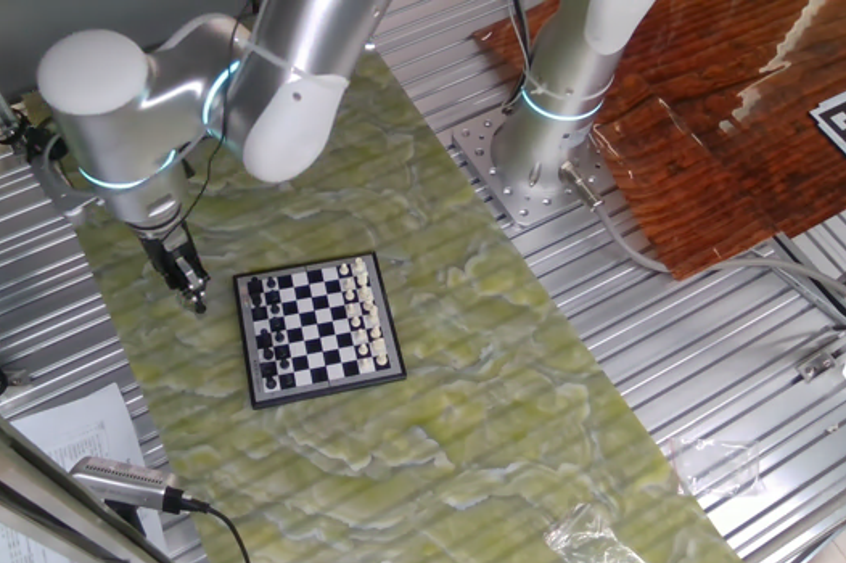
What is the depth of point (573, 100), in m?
1.048
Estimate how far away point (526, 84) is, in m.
1.086
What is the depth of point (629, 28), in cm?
95.2
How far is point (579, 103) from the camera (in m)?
1.055
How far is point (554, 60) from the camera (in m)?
1.005
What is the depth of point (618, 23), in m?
0.921
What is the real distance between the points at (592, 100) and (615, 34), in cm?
12.8
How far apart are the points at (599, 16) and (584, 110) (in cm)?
18.8
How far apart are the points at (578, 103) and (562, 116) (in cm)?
3.2
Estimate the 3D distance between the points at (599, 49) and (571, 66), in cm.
4.5
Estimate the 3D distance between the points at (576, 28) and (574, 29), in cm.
0.4
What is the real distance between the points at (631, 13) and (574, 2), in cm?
7.2
